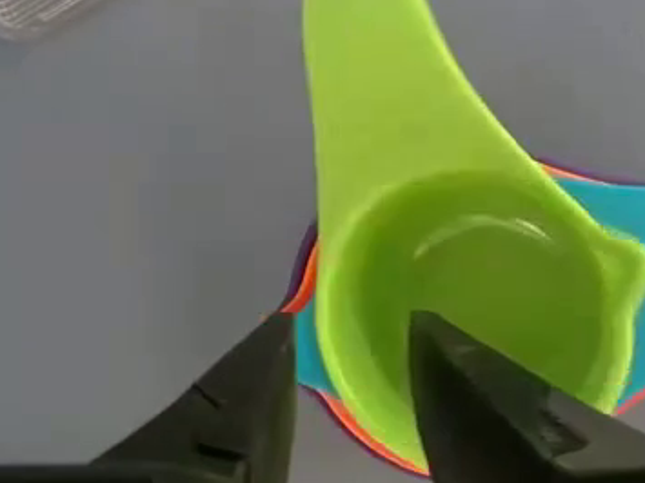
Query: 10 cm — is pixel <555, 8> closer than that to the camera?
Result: No.
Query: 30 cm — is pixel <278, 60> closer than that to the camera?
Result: Yes.
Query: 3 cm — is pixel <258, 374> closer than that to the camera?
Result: No.
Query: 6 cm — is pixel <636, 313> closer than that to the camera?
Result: No.
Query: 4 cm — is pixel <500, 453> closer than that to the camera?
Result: No.
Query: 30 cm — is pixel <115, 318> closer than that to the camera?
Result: Yes.
